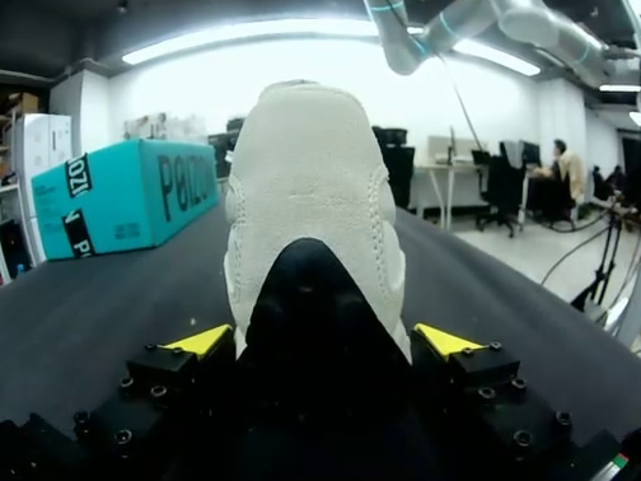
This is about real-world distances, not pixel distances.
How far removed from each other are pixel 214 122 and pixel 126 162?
3069mm

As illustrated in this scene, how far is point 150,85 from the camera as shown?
2.607m

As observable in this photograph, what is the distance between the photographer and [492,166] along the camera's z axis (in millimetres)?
2375

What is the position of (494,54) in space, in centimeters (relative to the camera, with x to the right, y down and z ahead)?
(243.4, -263.9, 250.2)

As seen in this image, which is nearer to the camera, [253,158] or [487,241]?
[253,158]

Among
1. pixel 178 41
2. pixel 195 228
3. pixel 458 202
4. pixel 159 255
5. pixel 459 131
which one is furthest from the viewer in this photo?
pixel 458 202

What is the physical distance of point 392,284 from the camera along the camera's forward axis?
0.076 metres

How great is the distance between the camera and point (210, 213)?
56.6 centimetres

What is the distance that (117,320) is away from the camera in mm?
159

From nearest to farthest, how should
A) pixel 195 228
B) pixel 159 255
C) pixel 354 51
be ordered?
pixel 159 255 < pixel 195 228 < pixel 354 51

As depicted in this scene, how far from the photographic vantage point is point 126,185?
0.296m

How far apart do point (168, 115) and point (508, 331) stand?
12.220 ft

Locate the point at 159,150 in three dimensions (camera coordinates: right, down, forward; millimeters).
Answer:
(-249, -138, 345)

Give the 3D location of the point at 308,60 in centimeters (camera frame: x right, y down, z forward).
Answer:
(-15.7, -221.0, 276.7)

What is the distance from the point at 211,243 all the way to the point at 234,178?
0.288m

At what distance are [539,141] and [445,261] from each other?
5083 mm

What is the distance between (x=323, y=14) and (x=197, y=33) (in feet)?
4.607

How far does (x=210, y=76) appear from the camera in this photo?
269.2 centimetres

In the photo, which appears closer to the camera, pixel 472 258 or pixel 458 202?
pixel 472 258

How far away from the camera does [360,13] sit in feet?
7.172

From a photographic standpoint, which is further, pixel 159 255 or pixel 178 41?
pixel 178 41

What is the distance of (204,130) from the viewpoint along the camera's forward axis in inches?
103.82

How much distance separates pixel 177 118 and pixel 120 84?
1386 millimetres
